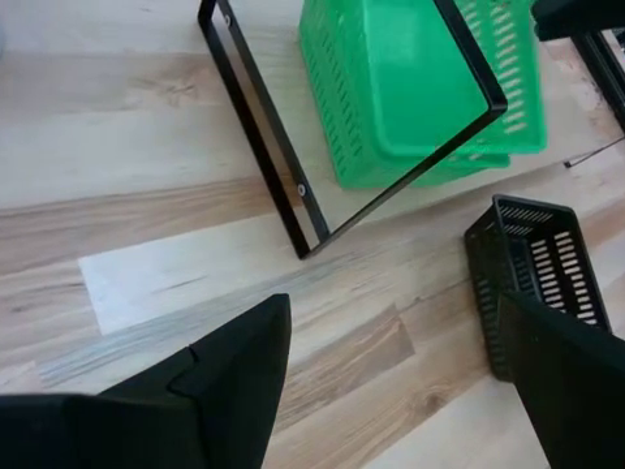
If you measured from the camera, how much farther would pixel (619, 112) be than pixel (108, 185)? A rough figure will do. Write numbers in words.
Answer:
fourteen inches
Guess how far pixel (285, 175) is from the lens. A rough figure will do. Write numbers in words.
Answer:
twelve inches
Looking at this photo, what's the depth of pixel (156, 252)? A rough figure will do. Write numbers in words.
Answer:
ten inches
Estimate the real-world distance between pixel (619, 112) and pixel (78, 117). A rough figure will do. Write numbers in words.
Answer:
twenty-nine inches
Check whether pixel (78, 117) lies at a greater depth than pixel (525, 416). Yes or no?
Answer:
no
